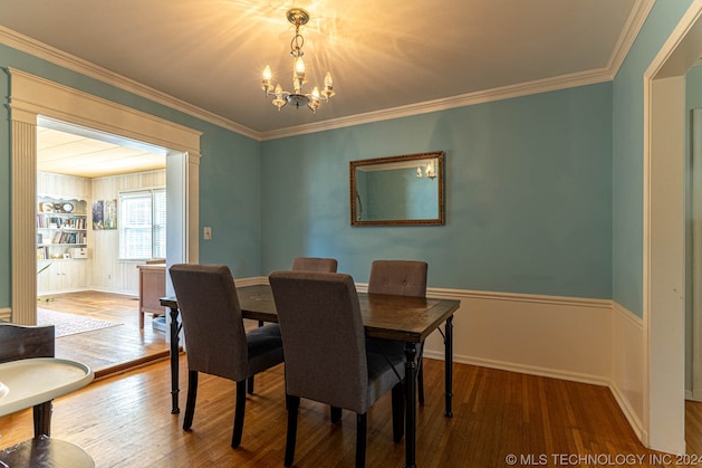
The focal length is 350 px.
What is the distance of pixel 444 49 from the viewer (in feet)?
7.71

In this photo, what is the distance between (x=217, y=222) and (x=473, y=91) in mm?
2794

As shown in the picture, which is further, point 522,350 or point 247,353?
point 522,350

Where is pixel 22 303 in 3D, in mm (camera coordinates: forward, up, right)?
(2268, -453, -2145)

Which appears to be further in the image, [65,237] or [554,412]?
[65,237]

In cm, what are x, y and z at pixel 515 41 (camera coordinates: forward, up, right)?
(225, 125, 106)

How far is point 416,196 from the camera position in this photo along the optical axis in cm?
331

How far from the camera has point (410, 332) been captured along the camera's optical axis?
150 cm

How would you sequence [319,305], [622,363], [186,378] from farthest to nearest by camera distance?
[186,378] > [622,363] > [319,305]

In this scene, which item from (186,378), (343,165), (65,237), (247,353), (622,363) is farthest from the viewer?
(65,237)

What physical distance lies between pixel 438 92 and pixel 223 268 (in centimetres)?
234

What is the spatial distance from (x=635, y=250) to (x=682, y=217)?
0.35 m

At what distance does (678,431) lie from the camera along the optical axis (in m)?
1.78

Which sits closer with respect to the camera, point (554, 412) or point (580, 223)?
point (554, 412)

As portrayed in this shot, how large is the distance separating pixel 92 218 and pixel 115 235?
2.61 ft

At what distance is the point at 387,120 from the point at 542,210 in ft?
5.44

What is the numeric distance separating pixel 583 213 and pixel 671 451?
1.58 metres

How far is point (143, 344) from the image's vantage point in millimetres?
3482

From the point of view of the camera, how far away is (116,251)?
6725mm

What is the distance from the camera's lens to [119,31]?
7.01 feet

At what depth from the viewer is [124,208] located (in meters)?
6.63

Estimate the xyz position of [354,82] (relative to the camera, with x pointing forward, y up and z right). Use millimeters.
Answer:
(2830, 1238, 27)

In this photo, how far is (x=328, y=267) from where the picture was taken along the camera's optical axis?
283cm
